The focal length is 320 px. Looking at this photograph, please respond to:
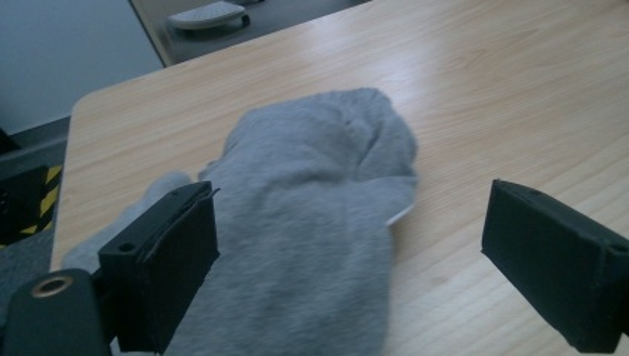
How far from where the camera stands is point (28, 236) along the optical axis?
102.7 centimetres

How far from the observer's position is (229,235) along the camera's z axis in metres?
0.139

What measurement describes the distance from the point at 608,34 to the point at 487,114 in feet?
0.600

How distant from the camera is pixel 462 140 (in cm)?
24.9

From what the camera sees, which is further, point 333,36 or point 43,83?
point 43,83

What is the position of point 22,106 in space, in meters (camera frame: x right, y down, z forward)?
(-1.124, -0.276, 1.228)

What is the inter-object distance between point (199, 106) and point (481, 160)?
26.1 centimetres

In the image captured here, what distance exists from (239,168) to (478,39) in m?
0.315

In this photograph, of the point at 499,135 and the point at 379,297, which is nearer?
the point at 379,297

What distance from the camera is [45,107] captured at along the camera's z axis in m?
1.265

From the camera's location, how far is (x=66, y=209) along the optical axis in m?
0.252

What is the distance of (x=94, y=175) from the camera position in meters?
0.274

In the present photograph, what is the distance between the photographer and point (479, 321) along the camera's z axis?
0.165 meters

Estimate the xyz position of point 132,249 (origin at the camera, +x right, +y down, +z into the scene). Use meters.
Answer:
(-0.035, 0.014, 0.062)

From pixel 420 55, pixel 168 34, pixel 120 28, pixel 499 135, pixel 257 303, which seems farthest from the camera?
pixel 168 34

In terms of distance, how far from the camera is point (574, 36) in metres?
0.324

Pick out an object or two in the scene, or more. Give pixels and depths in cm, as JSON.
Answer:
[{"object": "cloth", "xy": [312, 221], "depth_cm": 14.6}]

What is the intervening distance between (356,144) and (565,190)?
142mm
